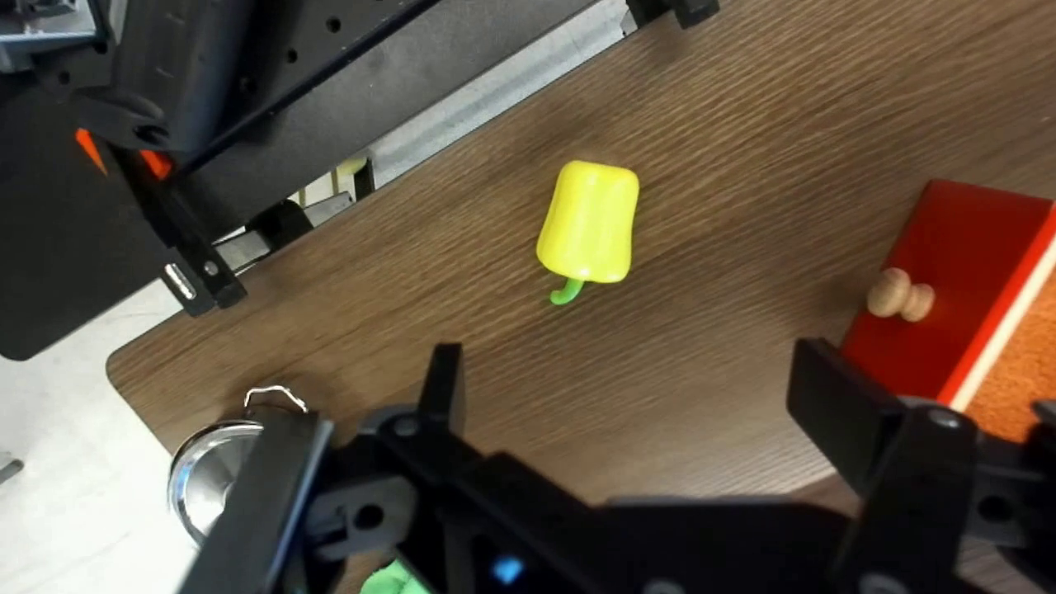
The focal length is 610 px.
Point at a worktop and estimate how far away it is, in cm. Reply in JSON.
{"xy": [651, 395], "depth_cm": 36.1}
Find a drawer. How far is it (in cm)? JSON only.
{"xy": [973, 247], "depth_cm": 26.3}
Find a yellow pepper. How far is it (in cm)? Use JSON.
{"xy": [588, 223], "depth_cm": 30.2}
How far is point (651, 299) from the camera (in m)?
0.34
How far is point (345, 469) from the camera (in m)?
0.11
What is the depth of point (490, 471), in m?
0.09
